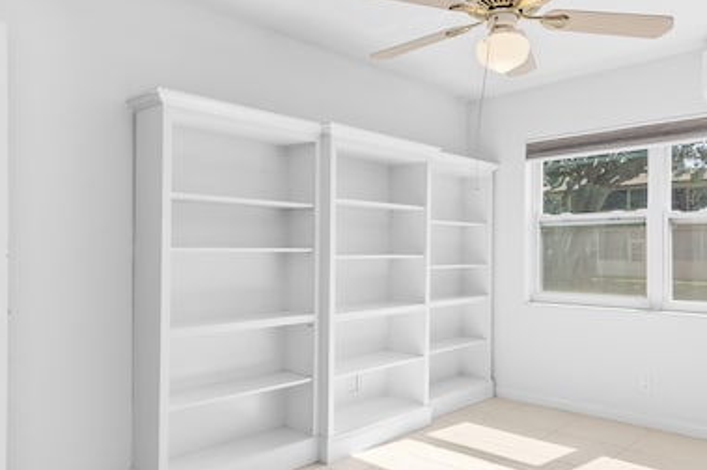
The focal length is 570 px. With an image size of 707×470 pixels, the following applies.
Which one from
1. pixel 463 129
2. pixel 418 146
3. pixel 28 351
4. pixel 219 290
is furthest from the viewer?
pixel 463 129

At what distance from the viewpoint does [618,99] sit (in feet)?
13.2

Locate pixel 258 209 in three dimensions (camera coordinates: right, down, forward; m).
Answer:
(-0.56, -0.15, 3.52)

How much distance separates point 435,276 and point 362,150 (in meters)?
1.60

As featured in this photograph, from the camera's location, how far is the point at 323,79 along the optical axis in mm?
3915

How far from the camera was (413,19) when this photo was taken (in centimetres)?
337

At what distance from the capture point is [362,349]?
4228mm

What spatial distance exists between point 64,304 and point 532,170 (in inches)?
139

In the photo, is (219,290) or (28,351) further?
(219,290)

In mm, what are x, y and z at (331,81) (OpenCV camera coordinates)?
(-138, -1064, 3963)

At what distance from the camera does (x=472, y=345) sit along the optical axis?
4.75m

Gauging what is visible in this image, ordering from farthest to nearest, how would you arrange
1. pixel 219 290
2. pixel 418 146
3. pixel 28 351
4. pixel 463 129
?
pixel 463 129 > pixel 418 146 > pixel 219 290 > pixel 28 351

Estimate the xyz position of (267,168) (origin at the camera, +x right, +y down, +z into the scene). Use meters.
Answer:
(-0.51, -0.41, 3.56)

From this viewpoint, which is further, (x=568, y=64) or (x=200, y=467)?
(x=568, y=64)

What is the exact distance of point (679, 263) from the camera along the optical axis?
386 centimetres

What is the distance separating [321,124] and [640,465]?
9.24 feet

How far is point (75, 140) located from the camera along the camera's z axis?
2.86 metres

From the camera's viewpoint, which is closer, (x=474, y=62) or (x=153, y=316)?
(x=153, y=316)

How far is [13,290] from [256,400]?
1467 mm

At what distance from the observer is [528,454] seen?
342 cm

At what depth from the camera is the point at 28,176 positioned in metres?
2.73

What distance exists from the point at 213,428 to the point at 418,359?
150cm

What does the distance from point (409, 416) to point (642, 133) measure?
2.64 metres
